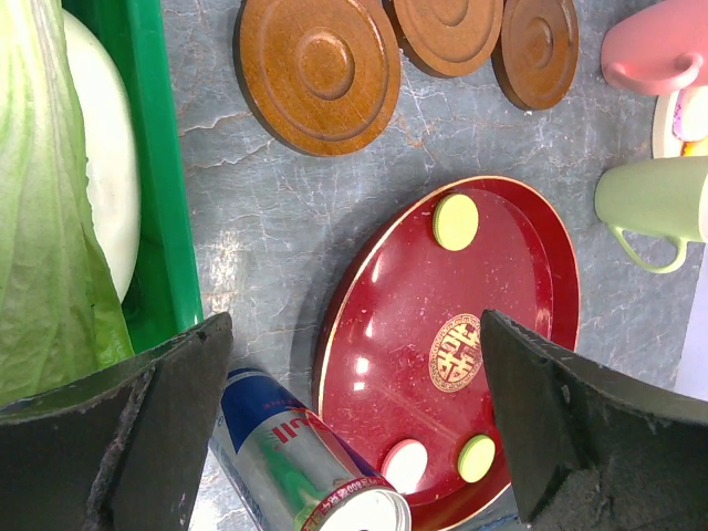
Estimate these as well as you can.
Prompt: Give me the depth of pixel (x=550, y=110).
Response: Close to 40.1 centimeters.

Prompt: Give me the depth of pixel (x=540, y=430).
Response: Close to 9.9 centimeters.

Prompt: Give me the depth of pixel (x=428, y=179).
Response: Close to 33.0 centimeters.

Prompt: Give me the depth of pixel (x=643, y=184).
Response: Close to 42.4 centimeters.

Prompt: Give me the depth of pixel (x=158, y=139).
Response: Close to 16.7 centimeters.

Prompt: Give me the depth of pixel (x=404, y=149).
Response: Close to 31.2 centimeters.

